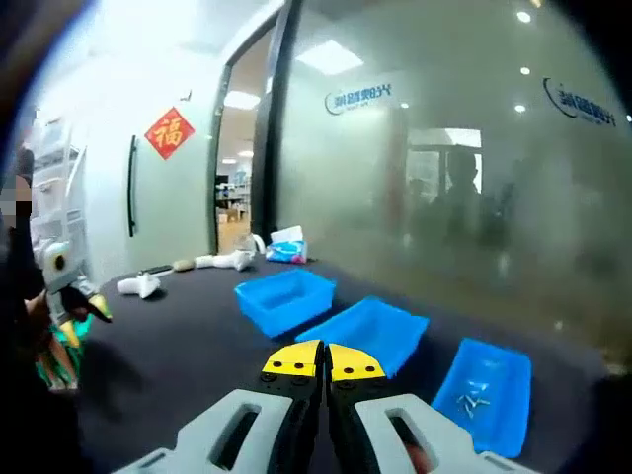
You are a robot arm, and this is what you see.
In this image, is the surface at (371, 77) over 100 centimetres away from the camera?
No

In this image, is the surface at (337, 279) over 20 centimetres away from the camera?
Yes

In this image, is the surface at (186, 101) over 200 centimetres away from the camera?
No

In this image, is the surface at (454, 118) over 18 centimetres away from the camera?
Yes

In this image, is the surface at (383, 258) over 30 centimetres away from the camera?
Yes

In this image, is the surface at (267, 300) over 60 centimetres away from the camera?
No

